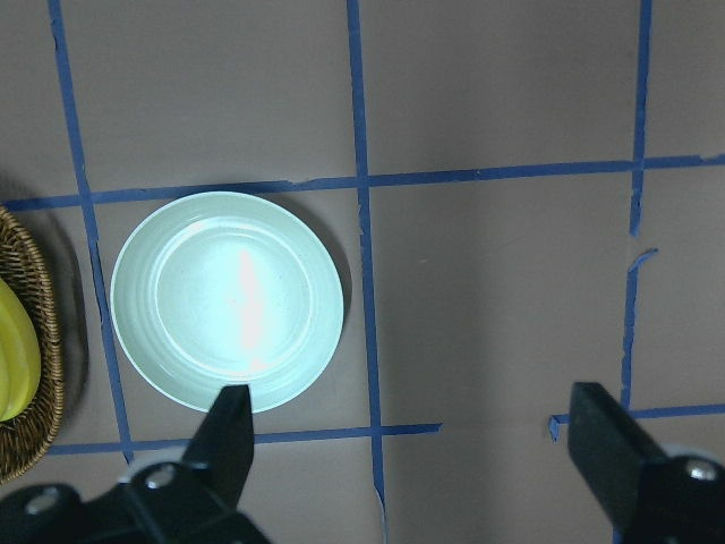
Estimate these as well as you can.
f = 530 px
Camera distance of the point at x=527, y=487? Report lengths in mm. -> Maybe 524mm.
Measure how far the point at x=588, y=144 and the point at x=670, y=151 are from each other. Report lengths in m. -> About 0.073m.
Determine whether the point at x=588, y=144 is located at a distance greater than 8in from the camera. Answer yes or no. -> Yes
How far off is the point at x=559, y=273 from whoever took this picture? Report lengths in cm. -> 47.7cm.
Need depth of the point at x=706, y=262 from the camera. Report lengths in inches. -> It's about 18.9in away.
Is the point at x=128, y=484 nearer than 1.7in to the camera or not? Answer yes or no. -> No
